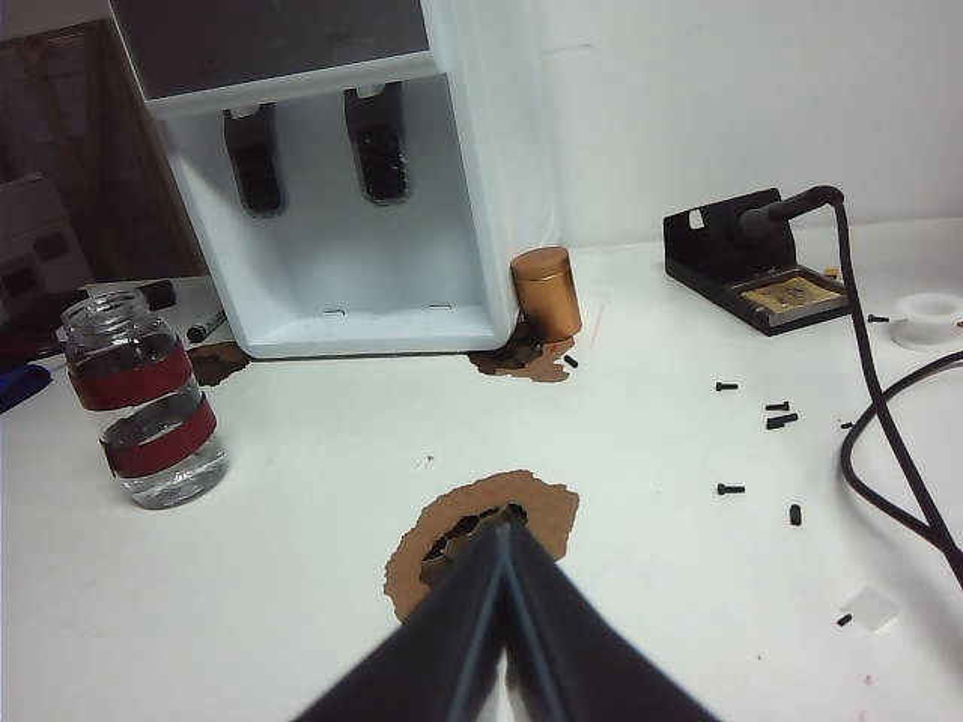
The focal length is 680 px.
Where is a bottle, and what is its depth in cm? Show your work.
Location: (128, 364)
Endpoints: (97, 296), (187, 499)
Span in the image = √((187 - 97)² + (499 - 296)²) = 222 px
Real span ≈ 13.5 cm
Depth = focal length · real span / span in the image = 680 · 13.5 / 222 = 41.4 cm
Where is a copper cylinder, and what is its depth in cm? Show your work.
Location: (543, 269)
Endpoints: (537, 250), (556, 340)
Span in the image = √((556 - 537)² + (340 - 250)²) = 92 px
Real span ≈ 7.4 cm
Depth = focal length · real span / span in the image = 680 · 7.4 / 92 = 54.7 cm
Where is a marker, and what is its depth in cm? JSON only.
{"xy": [199, 331], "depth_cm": 69.0}
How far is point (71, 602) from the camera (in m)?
0.37
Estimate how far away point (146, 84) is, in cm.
49.7
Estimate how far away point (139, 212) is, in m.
2.12
